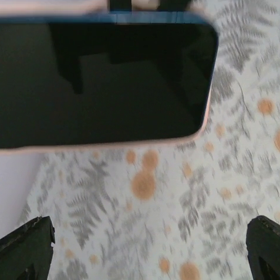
Input: Where's the phone located at (58, 80) relative to the claw, left or right?
(1) left
(2) right
Output: (1)
Input: In the wrist image, what vertical offset does the phone located at (58, 80) have from the end effector's pointing axis?
(1) up 4.5 cm
(2) down 4.5 cm
Output: (1)
Input: What's the approach-axis offset to the phone located at (58, 80) from the fingertips?
(1) 5.0 cm
(2) 2.9 cm
Output: (1)
